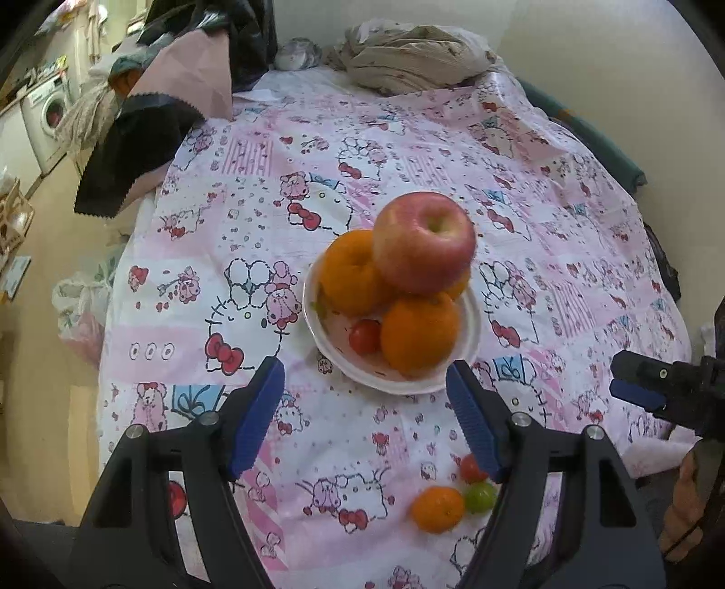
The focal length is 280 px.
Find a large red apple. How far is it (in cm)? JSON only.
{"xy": [424, 236], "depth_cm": 18.6}
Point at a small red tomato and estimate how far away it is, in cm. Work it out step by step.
Position in the image: (363, 338)
Endpoints: (364, 319), (364, 354)
Size in pixels = 354 - 319 = 35 px
Real size ≈ 3.4 cm
Distance from the camera = focal length × real size / size in pixels = 280 × 3.4 / 35 = 27.2 cm
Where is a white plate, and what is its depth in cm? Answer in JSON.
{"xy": [371, 371], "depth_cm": 25.2}
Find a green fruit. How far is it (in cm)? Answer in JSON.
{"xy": [479, 495], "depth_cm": 18.2}
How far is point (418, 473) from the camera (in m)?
0.21
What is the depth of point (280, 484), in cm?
17.7
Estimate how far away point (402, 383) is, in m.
0.24
